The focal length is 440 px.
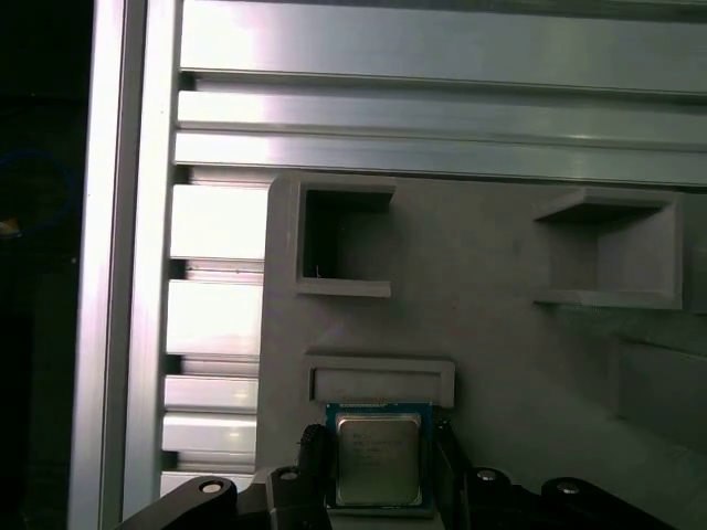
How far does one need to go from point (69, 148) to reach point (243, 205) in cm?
109.7

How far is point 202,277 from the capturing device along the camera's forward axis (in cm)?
18.6

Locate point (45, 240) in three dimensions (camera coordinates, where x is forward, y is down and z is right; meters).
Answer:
(1.029, -0.072, -0.733)

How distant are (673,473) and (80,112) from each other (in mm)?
1255

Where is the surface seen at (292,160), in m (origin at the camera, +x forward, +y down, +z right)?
(0.184, -0.046, -0.026)

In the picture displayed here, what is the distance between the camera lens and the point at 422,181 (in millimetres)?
178

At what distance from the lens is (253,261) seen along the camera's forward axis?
183mm

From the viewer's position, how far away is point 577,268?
6.97 inches

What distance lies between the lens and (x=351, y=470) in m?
0.146

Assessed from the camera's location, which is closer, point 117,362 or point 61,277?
point 117,362

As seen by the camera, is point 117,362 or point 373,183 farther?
point 117,362

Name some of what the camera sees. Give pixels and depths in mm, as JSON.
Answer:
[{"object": "grey fixture block", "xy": [487, 330], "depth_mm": 176}, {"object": "cpu", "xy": [378, 463], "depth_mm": 146}]

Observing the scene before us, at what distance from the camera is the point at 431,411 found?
0.153m

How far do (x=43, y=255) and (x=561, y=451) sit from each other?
1.189 meters

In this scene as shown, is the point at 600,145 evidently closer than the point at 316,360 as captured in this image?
No

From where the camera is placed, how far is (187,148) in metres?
0.184

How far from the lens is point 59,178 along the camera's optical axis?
40.71 inches
